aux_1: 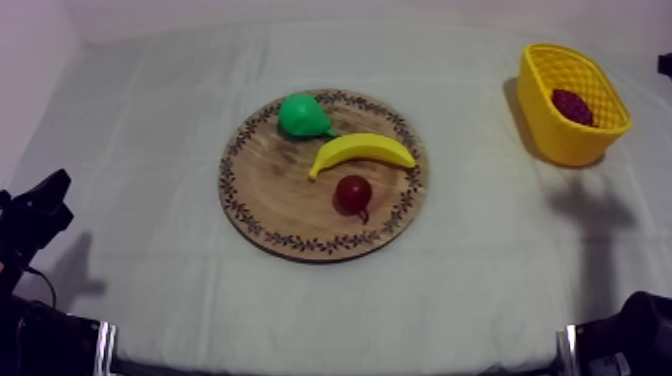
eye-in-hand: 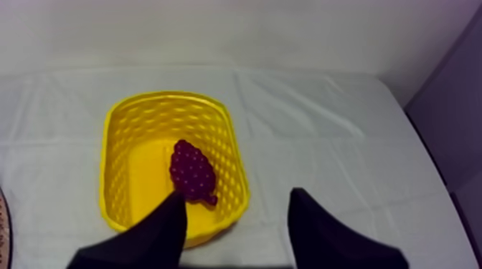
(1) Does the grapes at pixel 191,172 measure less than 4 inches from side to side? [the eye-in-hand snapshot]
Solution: yes
